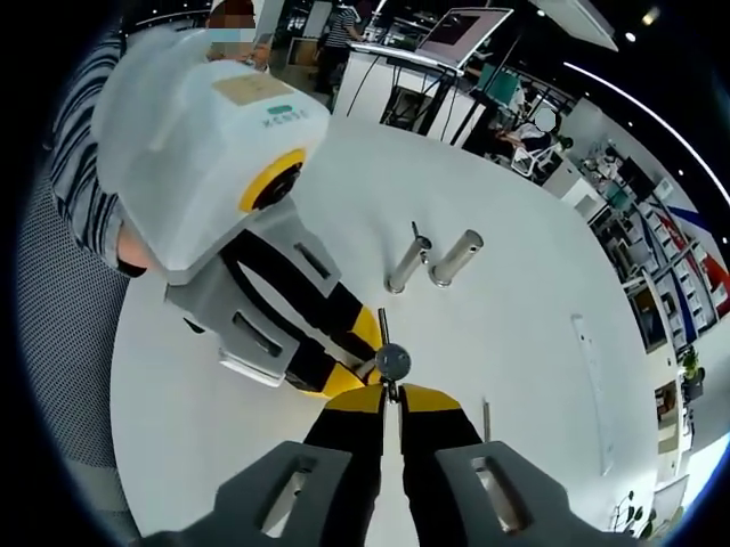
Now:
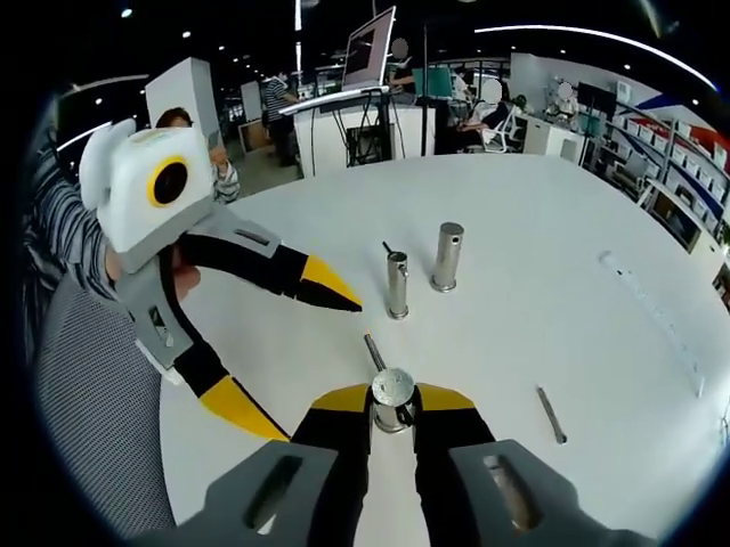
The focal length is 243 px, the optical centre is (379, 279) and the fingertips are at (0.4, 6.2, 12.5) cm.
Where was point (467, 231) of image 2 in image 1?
[483, 245]
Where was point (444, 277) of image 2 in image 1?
[443, 272]
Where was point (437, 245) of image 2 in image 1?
[453, 245]
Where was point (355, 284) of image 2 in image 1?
[363, 244]
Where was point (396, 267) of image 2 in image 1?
[418, 251]
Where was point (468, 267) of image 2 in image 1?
[468, 273]
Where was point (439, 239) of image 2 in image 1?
[458, 241]
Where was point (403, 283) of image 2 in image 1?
[414, 266]
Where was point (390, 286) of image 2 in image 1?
[401, 265]
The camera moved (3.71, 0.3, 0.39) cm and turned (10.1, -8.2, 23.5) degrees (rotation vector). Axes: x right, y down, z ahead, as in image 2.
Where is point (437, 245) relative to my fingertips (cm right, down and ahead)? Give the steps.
Same point in image 1: (453, 245)
Lens distortion: small
Without the rotation = (453, 245) rotated by (-10.1, 8.2, -23.5) degrees = (478, 252)
Shift in x = 478 − 437 = 41 px
Pixels from centre = 478 − 379 = 99 px
Depth = (focal length × move right − pixels from centre × move ahead) ÷ shift = (243 × 3.71 − 99 × 0.39) ÷ 41 = (901.53 − 38.61) ÷ 41 = 862.92 ÷ 41 = 21.0 cm
Right of the camera ≈ 5.2 cm
Down from the camera ≈ -3.0 cm
Offset = (right, down, depth) − fingertips = (5.2, -3.0, 21.0) − (0.4, 6.2, 12.5) = (4.8, -9.2, 8.5) cm
Would the fingertips close on that exact spot? no
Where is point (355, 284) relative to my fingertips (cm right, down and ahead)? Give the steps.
Same point in image 1: (363, 244)
Lens distortion: small
Without the rotation = (363, 244) rotated by (-10.1, 8.2, -23.5) degrees = (393, 288)
Shift in x = 393 − 355 = 38 px
Pixels from centre = 393 − 379 = 14 px
Depth = (focal length × move right − pixels from centre × move ahead) ÷ shift = (243 × 3.71 − 14 × 0.39) ÷ 38 = (901.53 − 5.46) ÷ 38 = 896.07 ÷ 38 = 23.6 cm
Right of the camera = (x − centre x) × depth ÷ focal length = (355 − 379) × 23.6 ÷ 243 = -2.3 cm
Down from the camera = (y − centre y) × depth ÷ focal length = (284 − 279) × 23.6 ÷ 243 = 0.5 cm
Offset = (right, down, depth) − fingertips = (-2.3, 0.5, 23.6) − (0.4, 6.2, 12.5) = (-2.7, -5.7, 11.1) cm
Would the fingertips close on that exact spot? no
